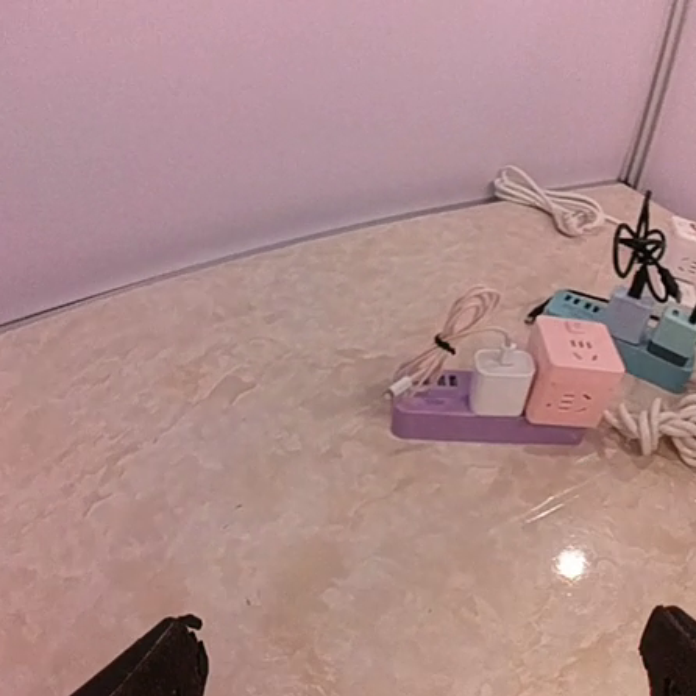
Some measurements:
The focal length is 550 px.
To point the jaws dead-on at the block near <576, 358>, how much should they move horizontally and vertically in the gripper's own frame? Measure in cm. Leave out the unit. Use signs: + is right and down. (+11.5, +6.8)
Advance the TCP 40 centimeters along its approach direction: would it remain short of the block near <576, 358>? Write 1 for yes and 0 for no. 0
